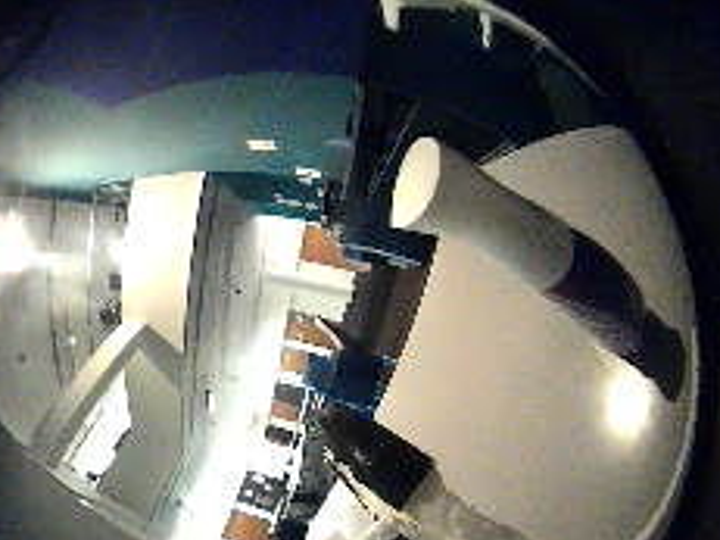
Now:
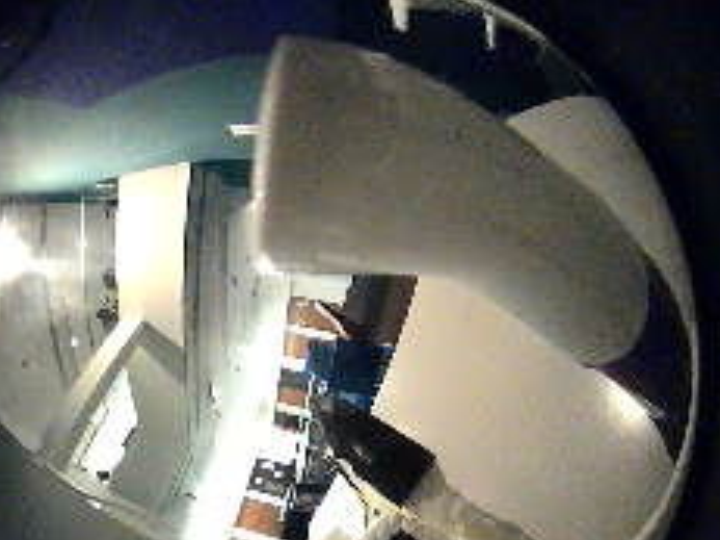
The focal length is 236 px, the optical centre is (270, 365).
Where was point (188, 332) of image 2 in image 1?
[188, 338]
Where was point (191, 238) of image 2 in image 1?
[199, 246]
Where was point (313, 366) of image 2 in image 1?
[309, 380]
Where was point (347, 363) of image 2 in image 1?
[344, 377]
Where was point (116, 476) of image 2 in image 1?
[105, 478]
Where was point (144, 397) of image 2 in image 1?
[141, 401]
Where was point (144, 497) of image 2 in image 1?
[135, 501]
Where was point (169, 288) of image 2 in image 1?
[173, 294]
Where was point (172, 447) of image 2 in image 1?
[165, 453]
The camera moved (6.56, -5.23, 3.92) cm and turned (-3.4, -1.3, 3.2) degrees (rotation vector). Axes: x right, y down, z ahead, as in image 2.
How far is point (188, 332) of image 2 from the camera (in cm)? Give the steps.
In image 1: (188, 338)
Lens distortion: small
With the camera's turn undone = (188, 338) rotated by (3.4, 1.3, -3.2) degrees = (192, 328)
Parallax in x = 192 − 188 = 4 px, too small to triangulate
Depth by eye ≈ 390.8 cm
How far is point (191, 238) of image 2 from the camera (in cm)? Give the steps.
In image 1: (199, 246)
Lens distortion: too large to triangulate
Depth by eye ≈ 341.4 cm
